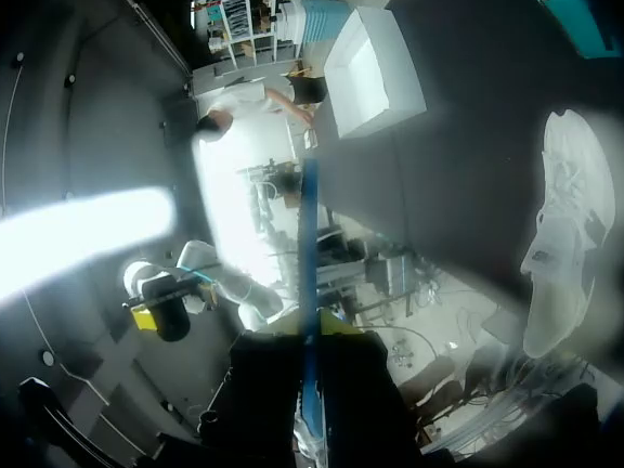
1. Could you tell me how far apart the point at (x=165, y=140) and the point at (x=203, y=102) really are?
126 cm
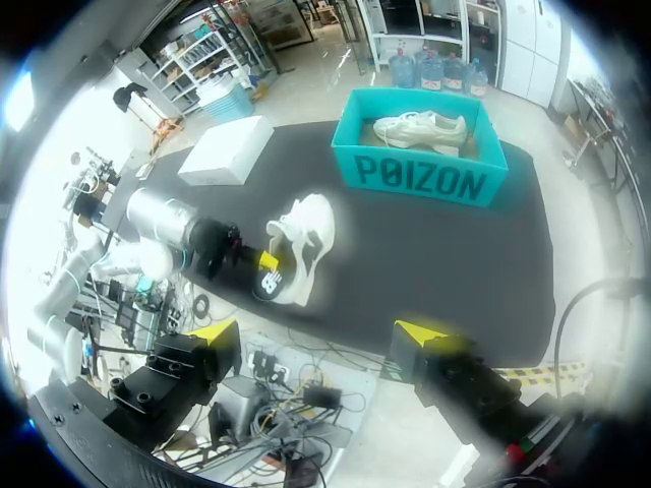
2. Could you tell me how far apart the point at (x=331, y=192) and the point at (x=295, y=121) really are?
193 cm
